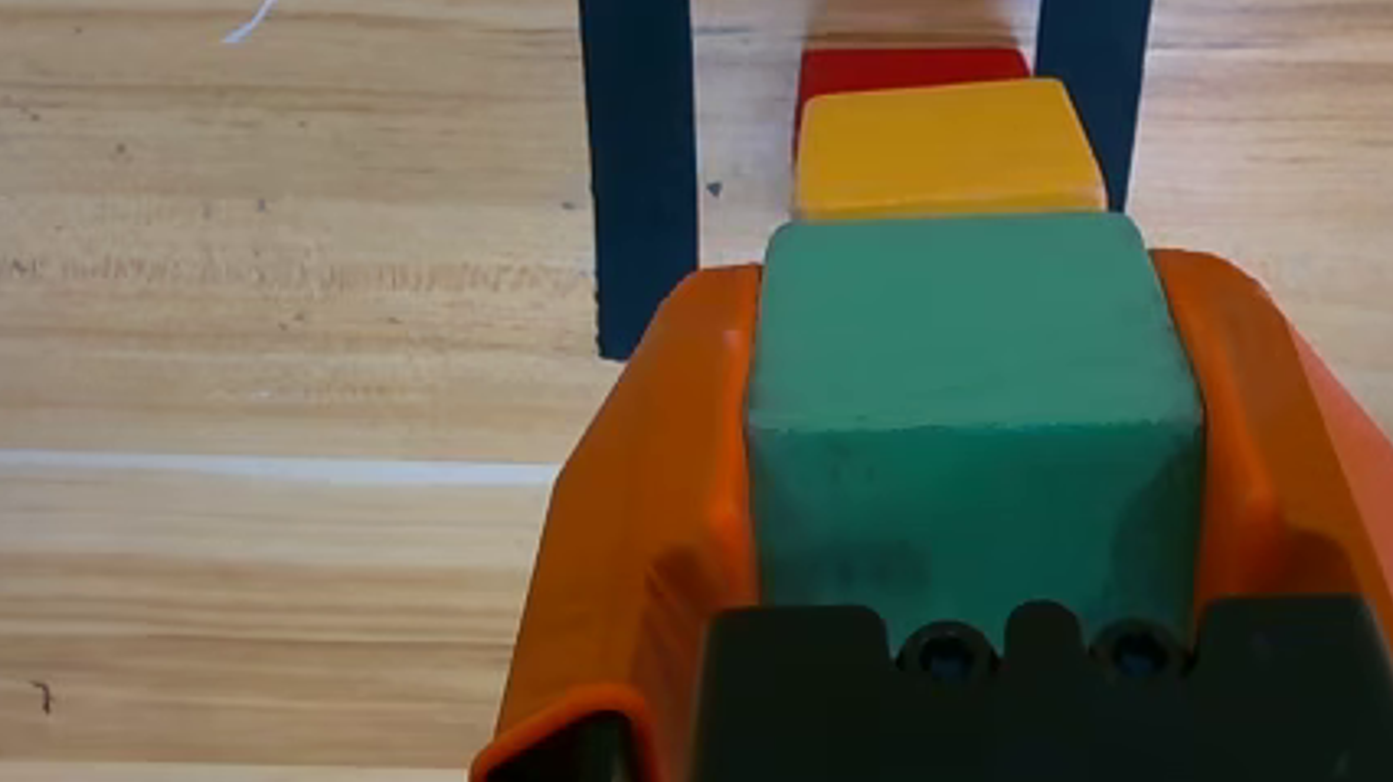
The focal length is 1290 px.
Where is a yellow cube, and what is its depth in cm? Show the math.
Position in the image: (998, 145)
Endpoints: (800, 155), (1087, 143)
Size in the image = √((1087 - 800)² + (155 - 143)²) = 287 px
Physical size ≈ 3.6 cm
Depth = focal length · physical size / size in the image = 1290 · 3.6 / 287 = 16.2 cm
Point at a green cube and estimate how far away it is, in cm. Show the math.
Position in the image: (979, 430)
Endpoints: (747, 437), (1201, 423)
Size in the image = √((1201 - 747)² + (437 - 423)²) = 454 px
Physical size ≈ 4.0 cm
Depth = focal length · physical size / size in the image = 1290 · 4.0 / 454 = 11.4 cm
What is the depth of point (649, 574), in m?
0.097
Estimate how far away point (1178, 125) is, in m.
0.240
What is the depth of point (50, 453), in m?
0.271
